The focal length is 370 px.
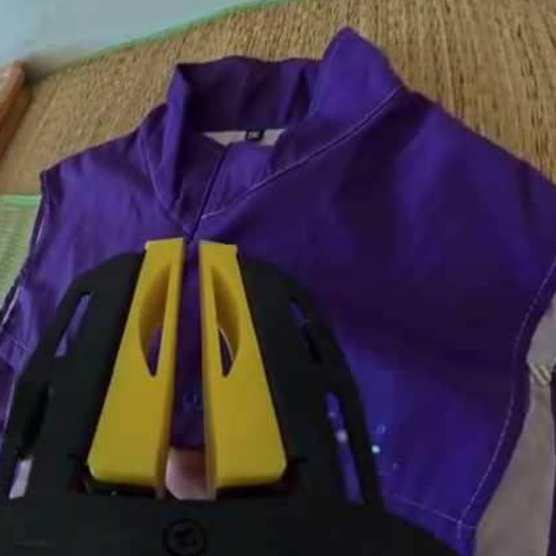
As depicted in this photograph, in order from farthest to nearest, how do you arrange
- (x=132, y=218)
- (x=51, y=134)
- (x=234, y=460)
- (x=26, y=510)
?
(x=51, y=134) → (x=132, y=218) → (x=234, y=460) → (x=26, y=510)

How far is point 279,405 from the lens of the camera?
7.5cm

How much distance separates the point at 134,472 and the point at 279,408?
0.031 metres

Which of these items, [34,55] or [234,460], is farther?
[34,55]

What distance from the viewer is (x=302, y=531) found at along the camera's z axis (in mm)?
50

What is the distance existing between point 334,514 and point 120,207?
0.338 metres

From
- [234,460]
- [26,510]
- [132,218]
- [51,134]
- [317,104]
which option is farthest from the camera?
[51,134]

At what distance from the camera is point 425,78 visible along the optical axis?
276mm

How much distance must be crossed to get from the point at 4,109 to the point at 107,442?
693 millimetres

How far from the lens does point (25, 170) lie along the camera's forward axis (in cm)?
45.5

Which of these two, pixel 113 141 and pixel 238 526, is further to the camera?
pixel 113 141

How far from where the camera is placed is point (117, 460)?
0.058 metres

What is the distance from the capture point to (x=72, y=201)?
14.40 inches

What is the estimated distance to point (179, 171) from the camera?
31.0 centimetres

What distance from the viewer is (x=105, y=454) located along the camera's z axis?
0.058 meters

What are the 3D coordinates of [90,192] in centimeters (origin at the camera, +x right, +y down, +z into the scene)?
(-19.8, -9.2, 35.2)

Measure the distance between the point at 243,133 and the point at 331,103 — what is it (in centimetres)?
9.7

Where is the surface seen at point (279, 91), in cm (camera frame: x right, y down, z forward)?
(0.7, -16.5, 30.6)

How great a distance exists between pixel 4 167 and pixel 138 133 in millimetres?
351

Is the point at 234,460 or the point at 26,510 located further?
the point at 234,460

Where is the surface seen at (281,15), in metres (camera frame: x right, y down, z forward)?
(0.019, -0.296, 0.361)

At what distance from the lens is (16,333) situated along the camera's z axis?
326mm

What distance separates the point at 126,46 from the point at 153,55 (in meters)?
0.092
